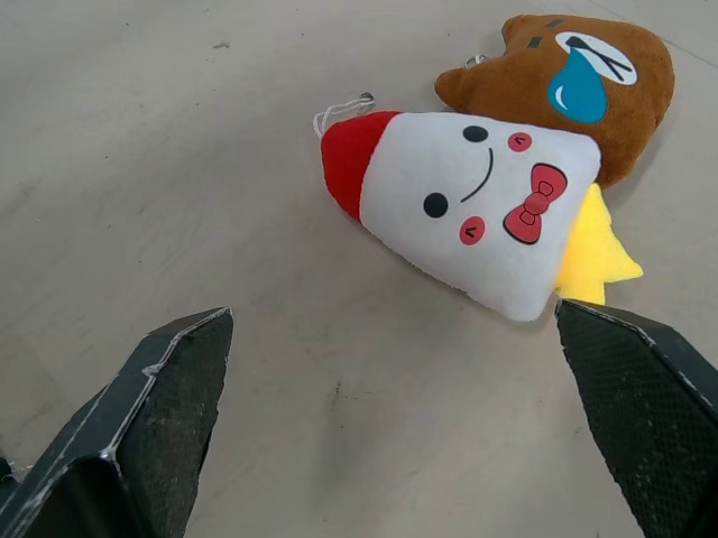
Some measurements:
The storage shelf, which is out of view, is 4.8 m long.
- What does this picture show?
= Two dark gripper fingers reach over a pale, scuffed surface where a white and red plush rocket with a smiling face lies beside a brown plush bear with a blue teardrop.
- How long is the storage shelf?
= 4.8 m
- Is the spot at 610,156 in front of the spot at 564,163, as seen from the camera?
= no
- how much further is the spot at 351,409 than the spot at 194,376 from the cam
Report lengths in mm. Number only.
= 76
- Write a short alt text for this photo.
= A smiling plush rocket and a brown plush toy lie on a pale floor in front of a robot gripper.
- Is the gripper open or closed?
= Open
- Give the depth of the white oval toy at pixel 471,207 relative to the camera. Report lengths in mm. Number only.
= 153
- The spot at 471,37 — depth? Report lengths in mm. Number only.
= 248
